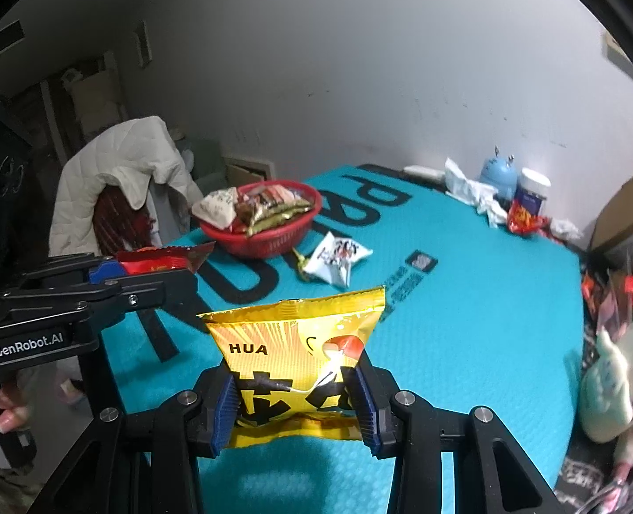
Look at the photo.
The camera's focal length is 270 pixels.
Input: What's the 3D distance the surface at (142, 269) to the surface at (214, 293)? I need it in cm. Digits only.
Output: 20.6
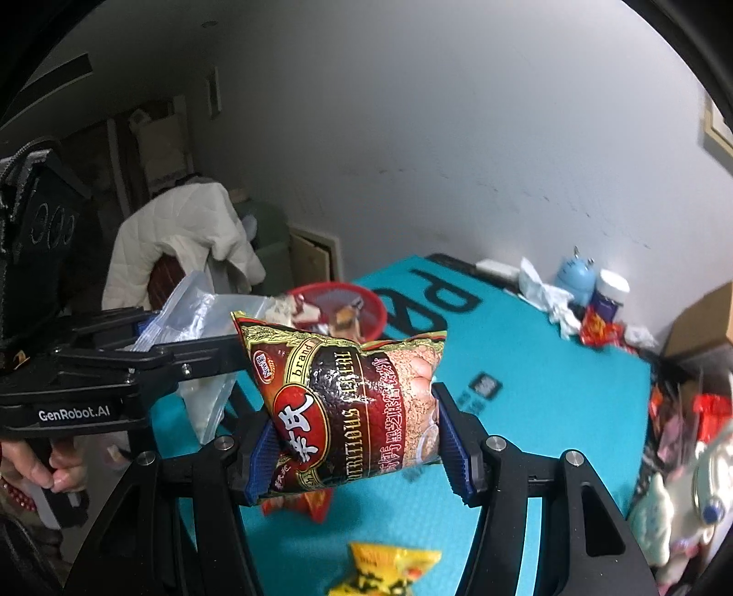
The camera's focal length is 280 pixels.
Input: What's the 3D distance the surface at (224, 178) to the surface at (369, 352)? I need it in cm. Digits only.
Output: 224.9
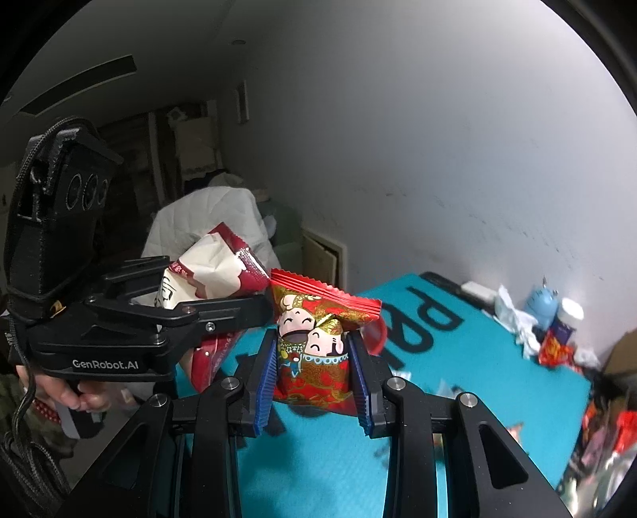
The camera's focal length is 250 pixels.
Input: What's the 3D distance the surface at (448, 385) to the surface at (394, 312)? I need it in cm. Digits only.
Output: 21.2
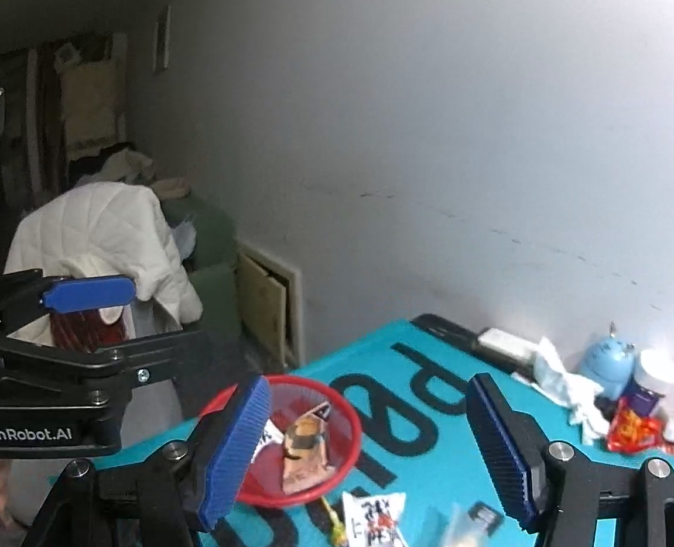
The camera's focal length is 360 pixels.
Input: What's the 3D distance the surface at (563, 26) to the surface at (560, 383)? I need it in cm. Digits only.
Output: 53.6
